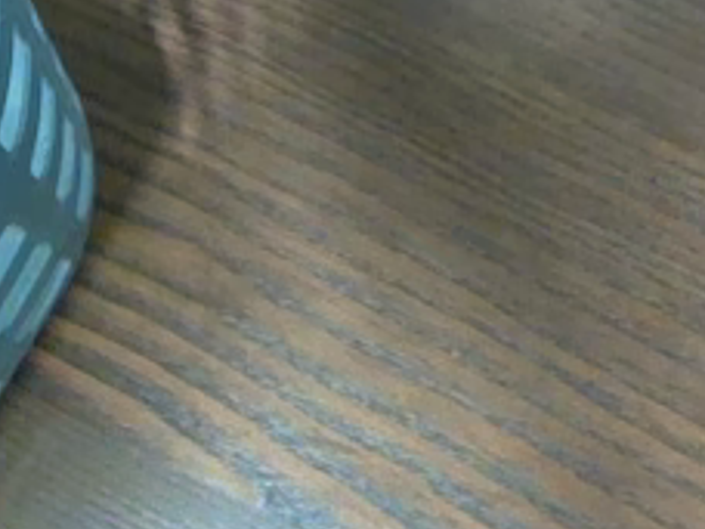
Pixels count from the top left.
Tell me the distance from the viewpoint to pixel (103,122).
about 28.4 centimeters
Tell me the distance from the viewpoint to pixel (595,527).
about 27.1 centimeters
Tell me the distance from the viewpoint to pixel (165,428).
about 27.4 centimeters
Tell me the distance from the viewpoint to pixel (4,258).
about 21.0 centimeters
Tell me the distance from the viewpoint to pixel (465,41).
about 28.8 centimeters
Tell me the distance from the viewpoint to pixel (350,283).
about 27.9 centimeters
